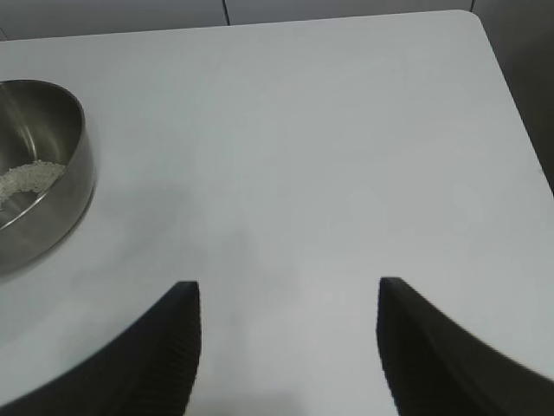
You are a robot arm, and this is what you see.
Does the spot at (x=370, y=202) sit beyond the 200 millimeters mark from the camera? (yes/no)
Yes

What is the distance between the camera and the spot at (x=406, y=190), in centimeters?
It's about 40.7 centimeters away.

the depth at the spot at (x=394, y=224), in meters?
Somewhere near 0.383 meters.

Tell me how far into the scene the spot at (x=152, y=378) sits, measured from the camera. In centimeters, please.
About 8.3 centimeters.

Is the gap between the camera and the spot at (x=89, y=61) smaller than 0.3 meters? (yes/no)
No

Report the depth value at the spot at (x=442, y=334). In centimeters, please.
Roughly 8.8 centimeters from the viewpoint.

